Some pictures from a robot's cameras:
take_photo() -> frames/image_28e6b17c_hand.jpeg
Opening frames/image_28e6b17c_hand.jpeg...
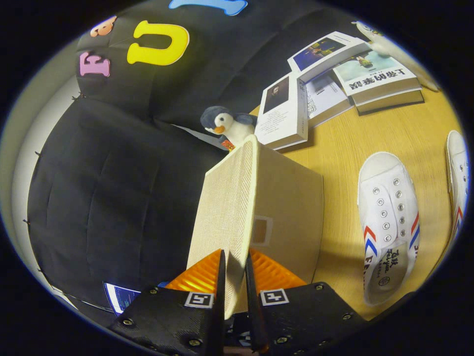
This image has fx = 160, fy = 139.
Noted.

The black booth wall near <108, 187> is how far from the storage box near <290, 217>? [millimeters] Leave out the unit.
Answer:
1054
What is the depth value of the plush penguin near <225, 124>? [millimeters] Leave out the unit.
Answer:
476
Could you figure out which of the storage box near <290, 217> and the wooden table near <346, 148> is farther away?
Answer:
wooden table
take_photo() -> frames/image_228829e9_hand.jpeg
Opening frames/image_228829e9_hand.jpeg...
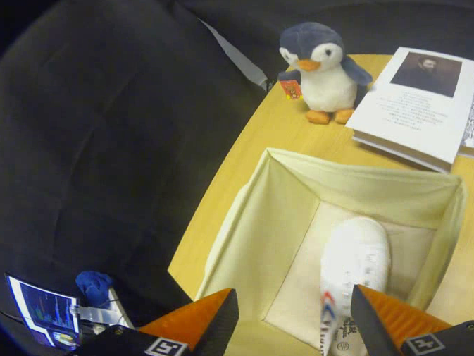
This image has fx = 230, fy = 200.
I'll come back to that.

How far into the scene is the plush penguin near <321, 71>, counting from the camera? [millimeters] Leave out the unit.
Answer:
331
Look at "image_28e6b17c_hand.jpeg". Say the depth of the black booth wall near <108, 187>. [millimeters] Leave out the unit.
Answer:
791
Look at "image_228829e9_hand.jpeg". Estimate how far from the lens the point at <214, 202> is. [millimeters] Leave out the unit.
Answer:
588
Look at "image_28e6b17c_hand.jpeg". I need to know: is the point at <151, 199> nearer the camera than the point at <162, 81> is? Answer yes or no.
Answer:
No
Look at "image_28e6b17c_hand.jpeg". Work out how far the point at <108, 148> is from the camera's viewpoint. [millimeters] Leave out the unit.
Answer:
825
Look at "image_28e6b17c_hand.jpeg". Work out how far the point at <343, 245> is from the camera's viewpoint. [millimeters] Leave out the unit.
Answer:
202
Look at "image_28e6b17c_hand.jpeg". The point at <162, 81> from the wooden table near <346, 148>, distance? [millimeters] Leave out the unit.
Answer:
899
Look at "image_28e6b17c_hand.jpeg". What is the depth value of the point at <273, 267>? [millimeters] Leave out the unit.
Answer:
101
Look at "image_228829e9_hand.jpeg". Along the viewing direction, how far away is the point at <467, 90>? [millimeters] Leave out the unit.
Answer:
198
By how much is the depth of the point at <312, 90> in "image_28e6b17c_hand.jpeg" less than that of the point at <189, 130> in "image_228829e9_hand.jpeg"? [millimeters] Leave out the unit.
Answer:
635
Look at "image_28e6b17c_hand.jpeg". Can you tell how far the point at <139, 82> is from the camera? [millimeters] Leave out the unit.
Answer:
649
